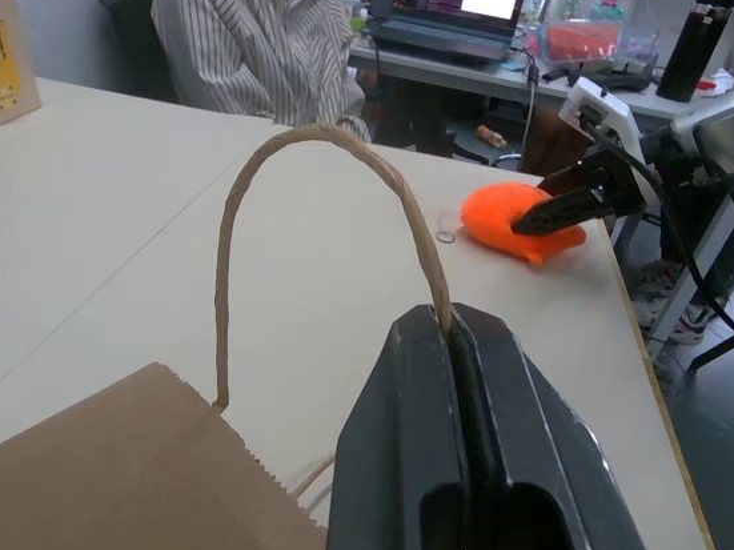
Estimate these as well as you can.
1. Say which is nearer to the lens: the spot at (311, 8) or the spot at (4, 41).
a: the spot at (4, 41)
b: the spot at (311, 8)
a
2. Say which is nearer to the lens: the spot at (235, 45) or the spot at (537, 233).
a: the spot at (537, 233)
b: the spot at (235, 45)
a
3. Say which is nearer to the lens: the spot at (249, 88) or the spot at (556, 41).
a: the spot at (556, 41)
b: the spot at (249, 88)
b
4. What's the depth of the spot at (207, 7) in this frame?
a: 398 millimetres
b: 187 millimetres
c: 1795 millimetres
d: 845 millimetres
d
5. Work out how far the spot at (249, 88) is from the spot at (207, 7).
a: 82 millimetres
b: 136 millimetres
b
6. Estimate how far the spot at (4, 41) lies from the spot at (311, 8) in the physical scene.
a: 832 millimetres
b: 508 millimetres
b
